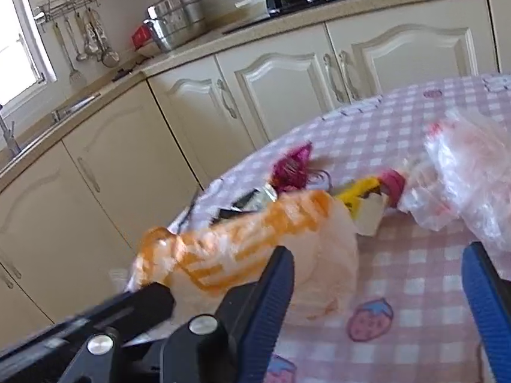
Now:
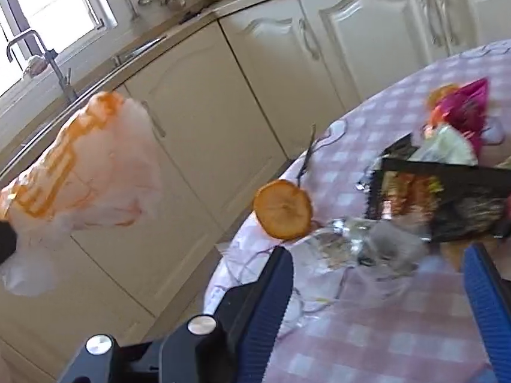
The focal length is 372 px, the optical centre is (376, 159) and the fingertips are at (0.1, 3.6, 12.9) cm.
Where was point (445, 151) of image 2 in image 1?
[265, 203]
